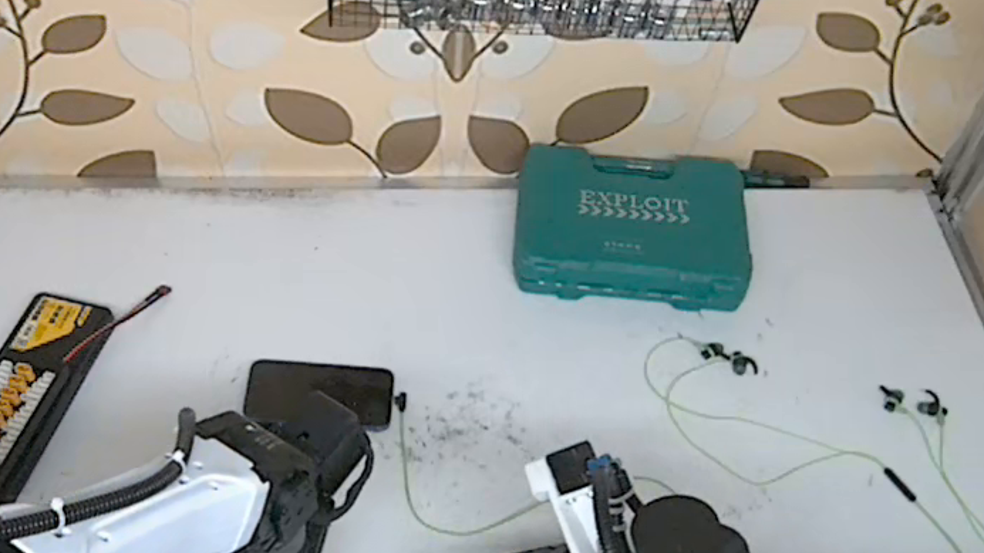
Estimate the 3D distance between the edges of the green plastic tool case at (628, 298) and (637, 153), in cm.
19.4
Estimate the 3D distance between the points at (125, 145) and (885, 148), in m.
0.897
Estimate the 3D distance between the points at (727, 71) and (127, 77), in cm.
65.9
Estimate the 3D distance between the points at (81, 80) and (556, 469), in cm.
71.0
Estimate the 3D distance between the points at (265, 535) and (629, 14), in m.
0.536
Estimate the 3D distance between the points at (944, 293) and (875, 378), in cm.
15.8
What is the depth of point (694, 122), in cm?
120.7
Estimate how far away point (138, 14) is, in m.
1.092
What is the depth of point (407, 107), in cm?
118.7
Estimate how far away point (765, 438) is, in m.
1.028
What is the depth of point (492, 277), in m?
1.147
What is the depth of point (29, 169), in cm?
126.9
